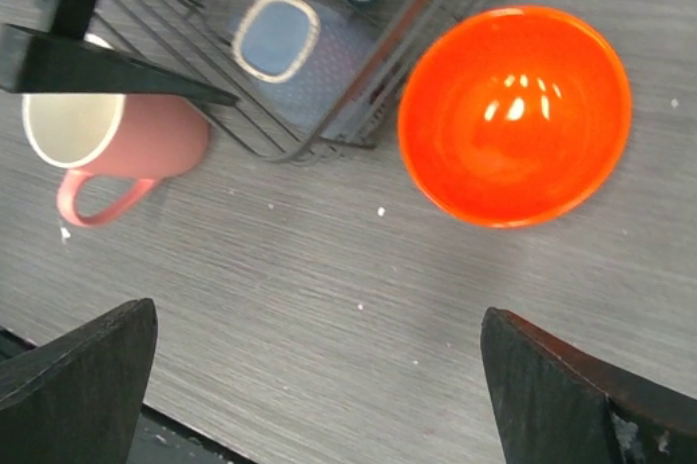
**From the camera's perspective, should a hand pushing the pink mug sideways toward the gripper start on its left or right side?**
Left.

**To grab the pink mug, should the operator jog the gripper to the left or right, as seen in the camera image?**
Left.

